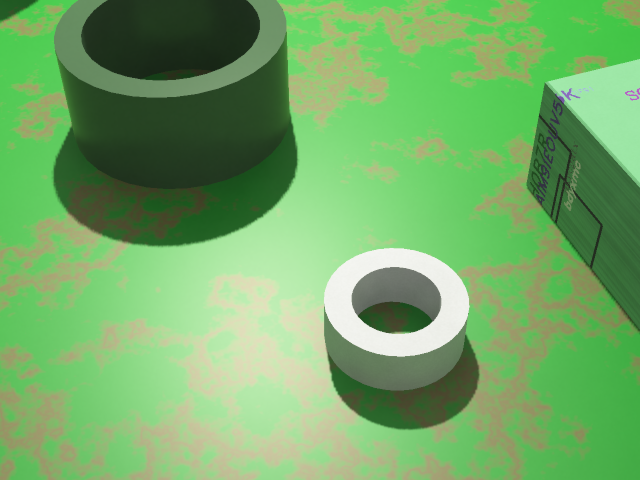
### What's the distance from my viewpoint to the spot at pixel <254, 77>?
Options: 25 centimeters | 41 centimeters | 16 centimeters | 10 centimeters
41 centimeters

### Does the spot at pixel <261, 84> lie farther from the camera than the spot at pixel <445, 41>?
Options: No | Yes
No

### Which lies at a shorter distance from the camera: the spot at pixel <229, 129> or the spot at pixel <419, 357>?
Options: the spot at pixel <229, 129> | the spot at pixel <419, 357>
the spot at pixel <419, 357>

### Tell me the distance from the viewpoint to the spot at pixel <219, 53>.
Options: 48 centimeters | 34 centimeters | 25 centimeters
48 centimeters

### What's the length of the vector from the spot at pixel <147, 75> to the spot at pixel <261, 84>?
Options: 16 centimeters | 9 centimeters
9 centimeters

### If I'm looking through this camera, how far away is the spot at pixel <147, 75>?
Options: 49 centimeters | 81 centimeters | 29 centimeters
49 centimeters

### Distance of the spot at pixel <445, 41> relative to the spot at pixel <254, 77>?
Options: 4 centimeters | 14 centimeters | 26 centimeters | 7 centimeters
14 centimeters

